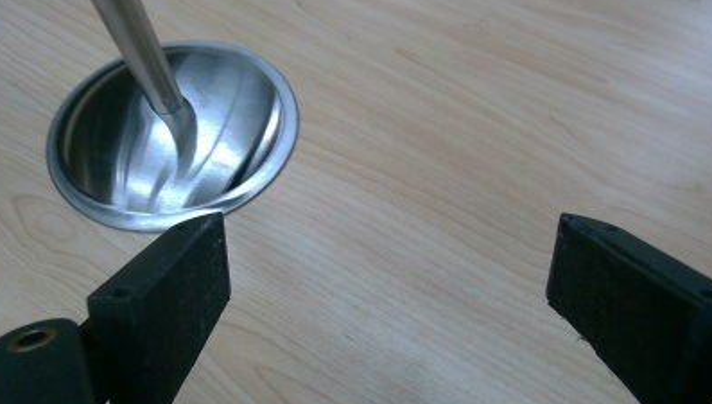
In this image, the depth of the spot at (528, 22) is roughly 12 inches.
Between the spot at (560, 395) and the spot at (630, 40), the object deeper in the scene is the spot at (630, 40).
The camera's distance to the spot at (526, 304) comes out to 8 inches.
